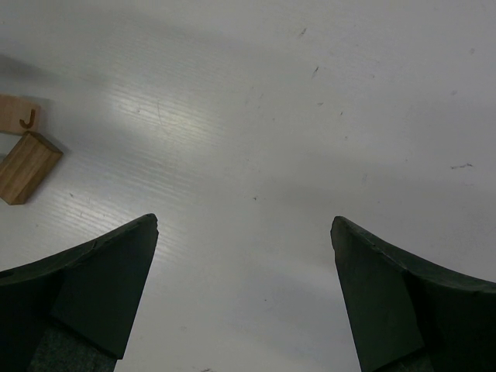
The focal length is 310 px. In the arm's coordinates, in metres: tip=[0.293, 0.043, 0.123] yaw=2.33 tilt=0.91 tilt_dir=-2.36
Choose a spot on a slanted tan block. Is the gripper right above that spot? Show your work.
Slanted tan block: pixel (32, 159)
Going straight down, the gripper lands at: (254, 209)
Offset right in the picture ≈ -0.189 m
Offset up in the picture ≈ 0.044 m
Picture right, in the arm's axes = (cos(yaw), sin(yaw)) = (cos(2.33), sin(2.33)) = (-0.688, 0.725)
Picture up, in the arm's axes = (-sin(yaw), cos(yaw)) = (-0.725, -0.688)
Move = offset right * picture right + offset up * picture up = -0.189 * (-0.688, 0.725) + 0.044 * (-0.725, -0.688) = (0.098, -0.167) m
Target = tip + move = (0.293, 0.043) + (0.098, -0.167) = (0.391, -0.124) m
Distance to move = sqrt(0.098^2 + (-0.167)^2) = 0.194 m
Lined up (within 0.02 m)? 0.194 >= 0.02, so no
